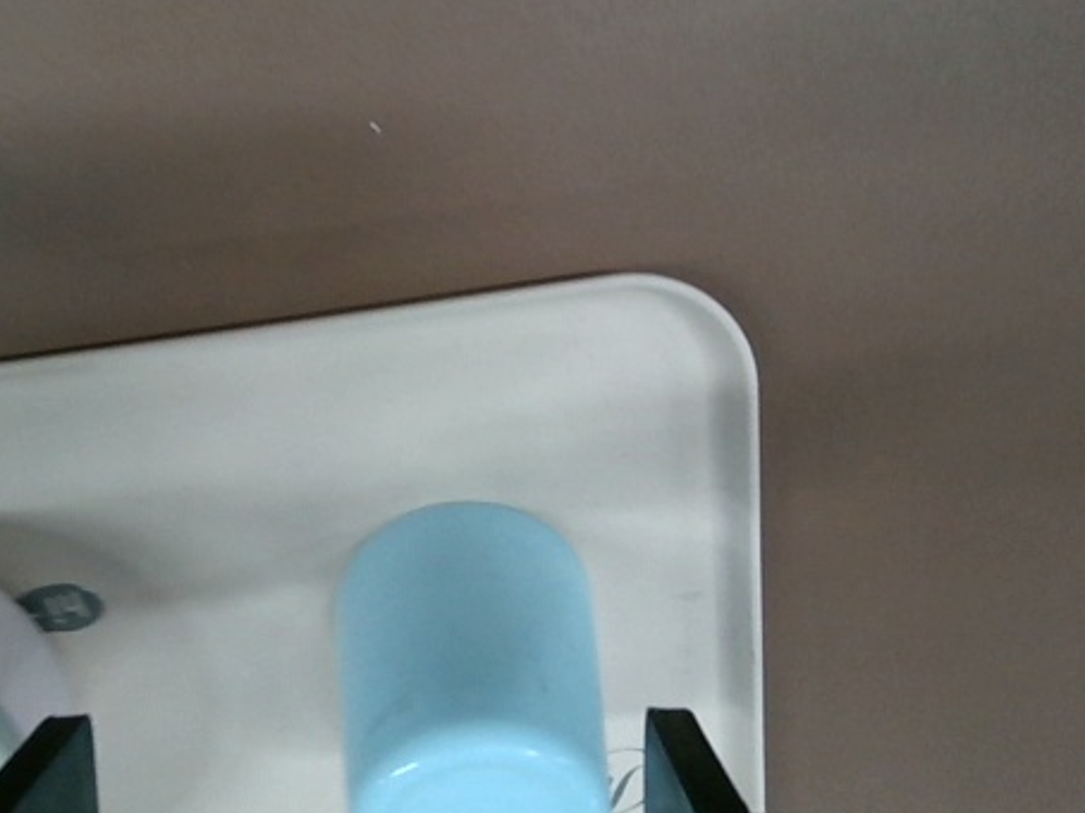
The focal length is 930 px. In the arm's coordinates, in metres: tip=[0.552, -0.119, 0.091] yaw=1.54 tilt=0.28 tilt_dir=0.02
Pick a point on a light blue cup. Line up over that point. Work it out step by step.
Light blue cup: at (469, 677)
Where the gripper would land: (388, 475)
Error right in the picture ≈ 0.019 m
Error up in the picture ≈ -0.019 m
Picture right, in the arm's axes = (cos(yaw), sin(yaw)) = (cos(1.54), sin(1.54)) = (0.031, 1.000)
Picture up, in the arm's axes = (-sin(yaw), cos(yaw)) = (-1.000, 0.031)
Move = error right * picture right + error up * picture up = 0.019 * (0.031, 1.000) + (-0.019) * (-1.000, 0.031) = (0.020, 0.018) m
New position = tip + move = (0.552, -0.119) + (0.020, 0.018) = (0.572, -0.101) m
Length of the move = sqrt(0.020^2 + 0.018^2) = 0.027 m
Lined up to begin with (within 0.02 m)? 0.027 >= 0.02, so no
